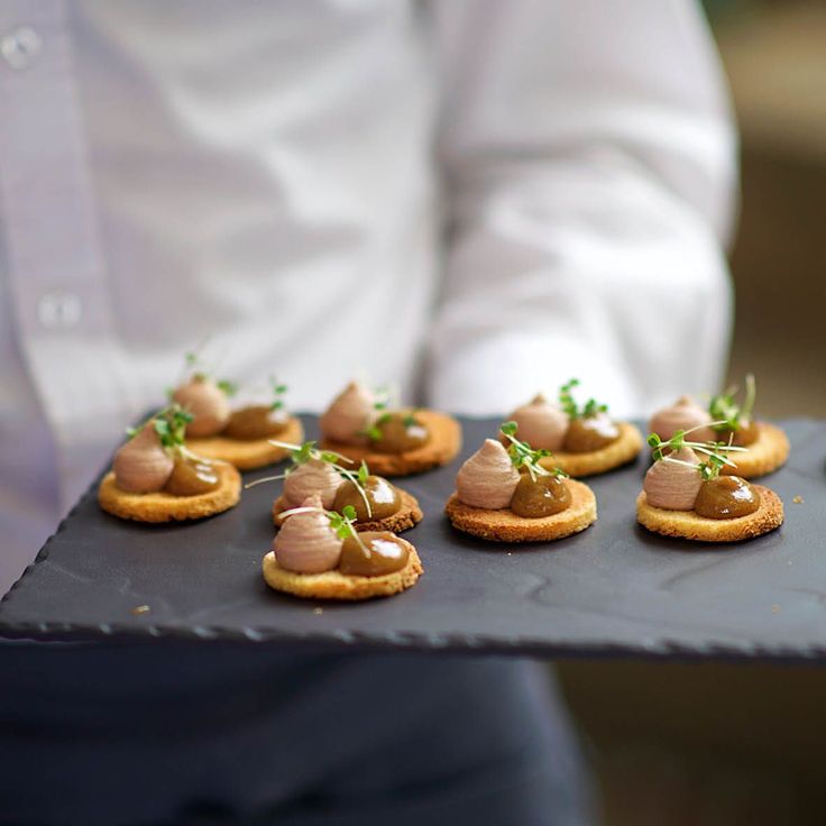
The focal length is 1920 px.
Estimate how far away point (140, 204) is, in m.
0.68
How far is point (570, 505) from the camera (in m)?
0.57
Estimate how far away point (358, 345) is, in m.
0.74
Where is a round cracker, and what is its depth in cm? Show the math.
Location: (341, 580)
Opposite edges: (266, 581), (418, 578)
Size in pixels = √((418 - 266)² + (581 - 578)²) = 152 px
Real size ≈ 4.2 cm
Depth = focal length · real size / size in pixels = 1920 · 4.2 / 152 = 53.1 cm
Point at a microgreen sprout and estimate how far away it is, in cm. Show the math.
Location: (321, 456)
Opposite edges: (269, 442), (366, 479)
Size in pixels = √((366 - 269)² + (479 - 442)²) = 104 px
Real size ≈ 3.1 cm
Depth = focal length · real size / size in pixels = 1920 · 3.1 / 104 = 57.2 cm
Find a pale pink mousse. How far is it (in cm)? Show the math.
Location: (308, 541)
Opposite edges: (303, 572), (315, 494)
Size in pixels = √((315 - 303)² + (572 - 494)²) = 79 px
Real size ≈ 2.2 cm
Depth = focal length · real size / size in pixels = 1920 · 2.2 / 79 = 53.5 cm
